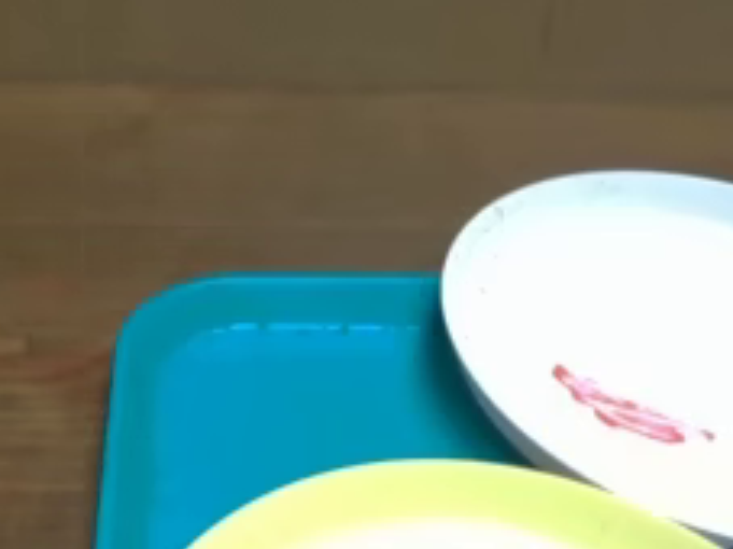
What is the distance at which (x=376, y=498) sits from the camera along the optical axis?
0.315 metres

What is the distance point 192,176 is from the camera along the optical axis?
0.510 m

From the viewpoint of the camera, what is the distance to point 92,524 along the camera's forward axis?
318 mm

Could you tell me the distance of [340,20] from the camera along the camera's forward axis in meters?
0.604

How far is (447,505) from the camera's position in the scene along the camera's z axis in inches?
12.64

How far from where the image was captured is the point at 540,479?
32.2 cm

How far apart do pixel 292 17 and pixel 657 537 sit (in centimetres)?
38.3

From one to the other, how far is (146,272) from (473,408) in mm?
147

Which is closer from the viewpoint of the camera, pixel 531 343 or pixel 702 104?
pixel 531 343

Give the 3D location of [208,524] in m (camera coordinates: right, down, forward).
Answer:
(-0.049, 0.076, 0.320)

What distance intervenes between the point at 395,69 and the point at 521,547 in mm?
366

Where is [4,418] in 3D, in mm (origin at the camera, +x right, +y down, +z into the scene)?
(-125, 50, 352)

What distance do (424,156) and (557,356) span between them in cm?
18.5

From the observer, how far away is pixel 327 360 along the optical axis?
0.394m

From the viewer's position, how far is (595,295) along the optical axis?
0.420 meters

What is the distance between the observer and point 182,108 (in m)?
0.574

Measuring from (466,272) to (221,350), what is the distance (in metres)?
0.095

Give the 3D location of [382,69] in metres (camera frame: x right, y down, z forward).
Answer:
(0.008, -0.121, 0.623)

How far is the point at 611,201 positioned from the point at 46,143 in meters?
0.276

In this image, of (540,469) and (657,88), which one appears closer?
(540,469)

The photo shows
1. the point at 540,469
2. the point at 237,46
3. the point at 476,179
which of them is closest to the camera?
the point at 540,469

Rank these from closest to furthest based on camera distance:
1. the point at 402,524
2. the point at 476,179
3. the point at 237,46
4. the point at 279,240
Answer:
1. the point at 402,524
2. the point at 279,240
3. the point at 476,179
4. the point at 237,46

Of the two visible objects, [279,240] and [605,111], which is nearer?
[279,240]
